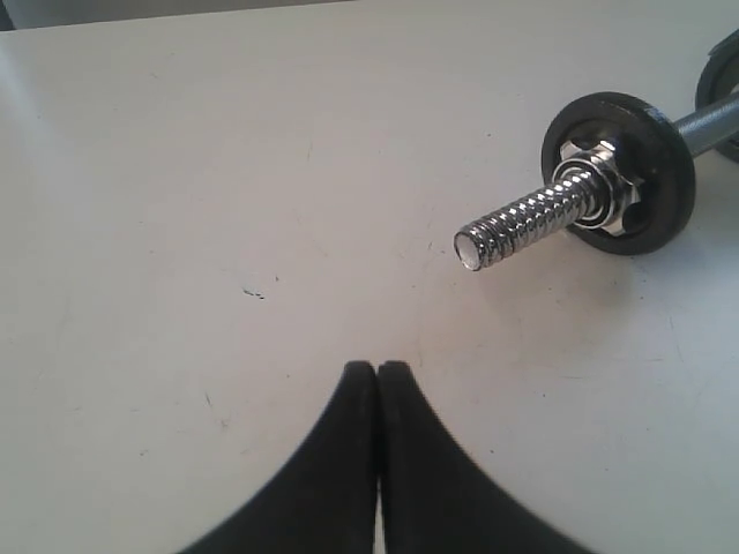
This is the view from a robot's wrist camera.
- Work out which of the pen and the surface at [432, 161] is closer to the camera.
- Not in the image
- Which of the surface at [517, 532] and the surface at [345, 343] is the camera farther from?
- The surface at [345, 343]
